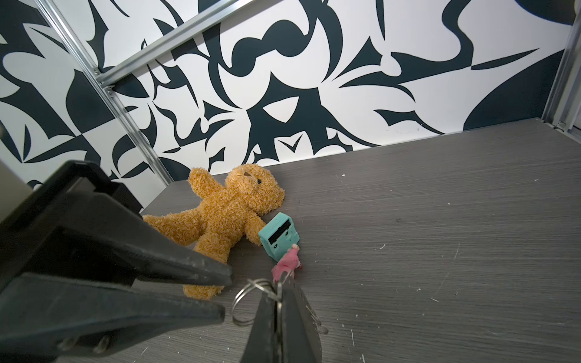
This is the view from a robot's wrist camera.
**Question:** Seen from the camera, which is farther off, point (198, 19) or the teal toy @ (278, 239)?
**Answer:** point (198, 19)

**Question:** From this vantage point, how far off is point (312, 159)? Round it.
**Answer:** 63 cm

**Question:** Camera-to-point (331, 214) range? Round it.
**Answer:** 42 cm

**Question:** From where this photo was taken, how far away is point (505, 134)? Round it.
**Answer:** 43 cm

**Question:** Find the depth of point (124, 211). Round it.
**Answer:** 10 cm

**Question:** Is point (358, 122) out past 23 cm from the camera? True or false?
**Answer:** true

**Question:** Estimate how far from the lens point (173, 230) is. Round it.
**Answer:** 37 cm

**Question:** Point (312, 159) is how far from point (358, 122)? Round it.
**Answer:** 16 cm

